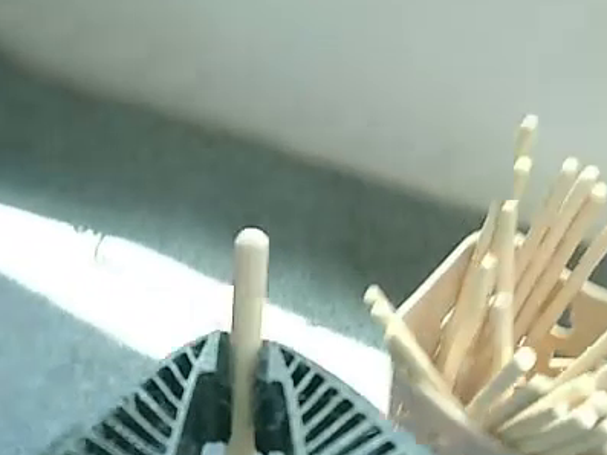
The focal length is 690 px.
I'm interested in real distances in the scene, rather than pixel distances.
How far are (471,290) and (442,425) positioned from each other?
5.1 centimetres

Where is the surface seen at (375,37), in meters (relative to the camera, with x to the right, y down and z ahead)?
(0.045, -0.120, 0.435)

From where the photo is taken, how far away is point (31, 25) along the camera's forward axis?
23.93 inches

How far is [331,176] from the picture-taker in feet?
1.734

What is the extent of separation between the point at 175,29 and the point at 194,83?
0.047m

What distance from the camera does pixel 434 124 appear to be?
18.08 inches

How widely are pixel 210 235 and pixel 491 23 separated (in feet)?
0.770

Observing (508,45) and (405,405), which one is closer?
(405,405)

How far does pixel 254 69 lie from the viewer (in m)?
0.507

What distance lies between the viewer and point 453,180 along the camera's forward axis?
1.589 feet

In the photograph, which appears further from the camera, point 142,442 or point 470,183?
point 470,183

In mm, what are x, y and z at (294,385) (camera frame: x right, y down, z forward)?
(-2, 27, 117)

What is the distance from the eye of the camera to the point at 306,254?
1.566 ft

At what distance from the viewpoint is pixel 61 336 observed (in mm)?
443

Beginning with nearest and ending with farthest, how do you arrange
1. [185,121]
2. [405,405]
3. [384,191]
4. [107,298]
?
1. [405,405]
2. [107,298]
3. [384,191]
4. [185,121]

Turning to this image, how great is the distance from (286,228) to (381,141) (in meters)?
0.092

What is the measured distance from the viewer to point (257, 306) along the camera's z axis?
0.427 feet

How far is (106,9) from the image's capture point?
1.780ft

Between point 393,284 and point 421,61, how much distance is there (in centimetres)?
14.4

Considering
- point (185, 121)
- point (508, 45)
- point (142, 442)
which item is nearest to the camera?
point (142, 442)

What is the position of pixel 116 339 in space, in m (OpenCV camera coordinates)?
(-0.119, 0.072, 0.439)

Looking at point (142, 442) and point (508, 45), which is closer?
point (142, 442)

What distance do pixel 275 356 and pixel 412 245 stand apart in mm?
362
